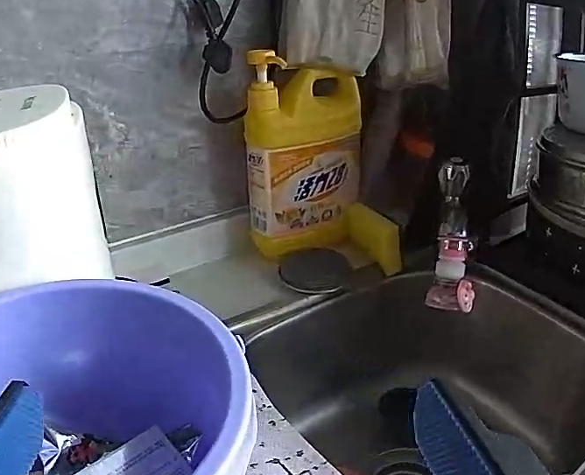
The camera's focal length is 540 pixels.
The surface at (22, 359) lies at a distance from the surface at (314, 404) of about fifteen inches.
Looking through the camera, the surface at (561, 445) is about twenty inches away.
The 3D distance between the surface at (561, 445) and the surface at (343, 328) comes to eleven inches.
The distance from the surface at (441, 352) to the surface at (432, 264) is four inches.
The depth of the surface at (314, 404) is twenty-three inches.
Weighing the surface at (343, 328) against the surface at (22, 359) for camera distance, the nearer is the surface at (22, 359).
